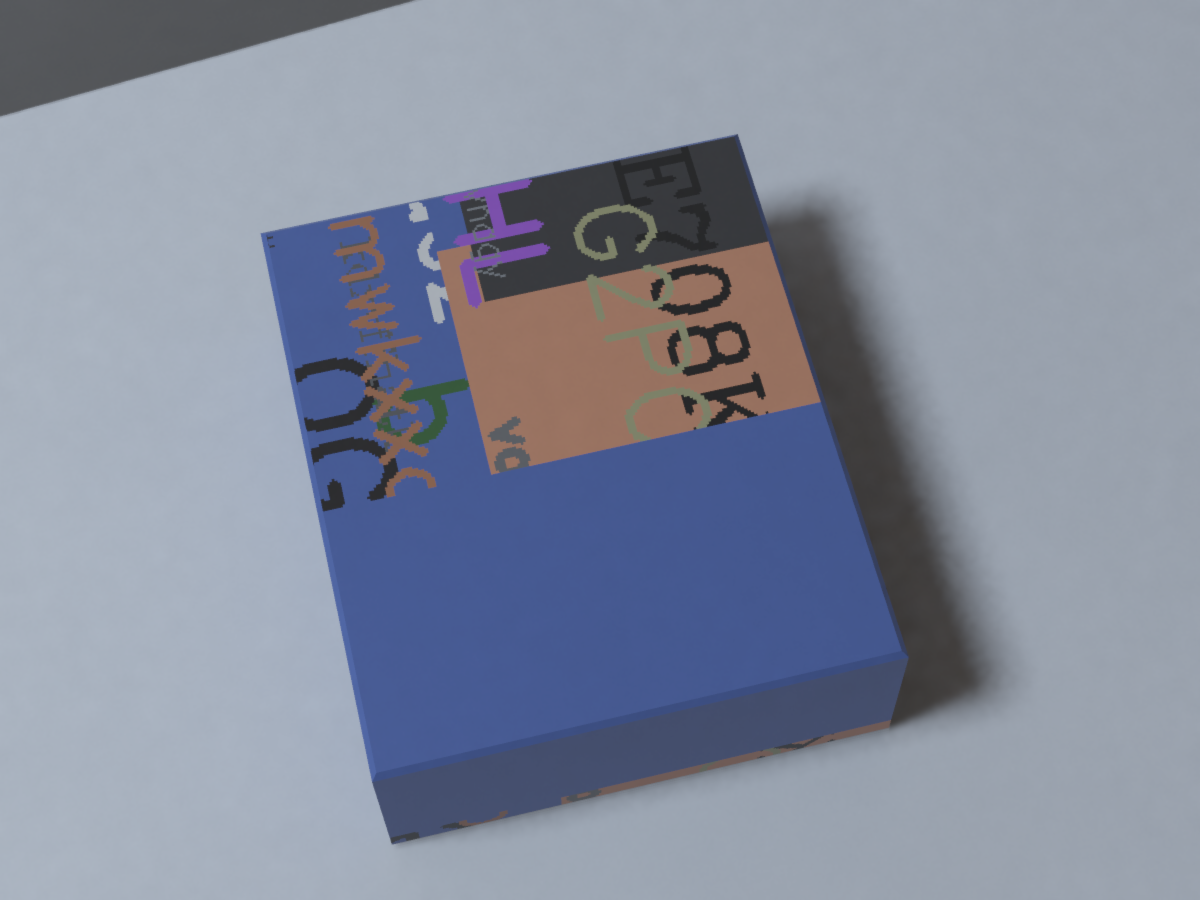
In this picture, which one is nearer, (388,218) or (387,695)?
(387,695)

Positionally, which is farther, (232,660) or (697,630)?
(232,660)

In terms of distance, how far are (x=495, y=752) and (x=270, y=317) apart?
0.307 ft

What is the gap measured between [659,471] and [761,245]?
39mm

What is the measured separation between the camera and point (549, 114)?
36.7 centimetres

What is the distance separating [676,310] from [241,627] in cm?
7.8

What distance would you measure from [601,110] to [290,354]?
8.0cm

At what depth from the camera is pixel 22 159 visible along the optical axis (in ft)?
1.196

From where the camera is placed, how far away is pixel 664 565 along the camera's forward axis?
0.299m

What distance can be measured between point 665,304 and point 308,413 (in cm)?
5.2

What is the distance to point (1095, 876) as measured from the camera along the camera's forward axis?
1.010 ft

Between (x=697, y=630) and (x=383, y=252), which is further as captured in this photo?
(x=383, y=252)

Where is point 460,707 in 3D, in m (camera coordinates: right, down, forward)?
(-0.018, 0.033, 0.291)

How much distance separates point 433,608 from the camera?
0.975ft

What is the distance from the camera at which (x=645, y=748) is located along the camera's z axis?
0.300m

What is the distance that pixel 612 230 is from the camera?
324mm

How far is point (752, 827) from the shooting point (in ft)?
1.022

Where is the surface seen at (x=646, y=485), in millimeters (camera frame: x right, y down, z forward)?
(6, 5, 305)

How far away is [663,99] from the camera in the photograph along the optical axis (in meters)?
0.368

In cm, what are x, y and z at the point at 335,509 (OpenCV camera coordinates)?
(-3.6, 0.8, 30.4)

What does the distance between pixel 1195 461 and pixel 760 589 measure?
0.080m
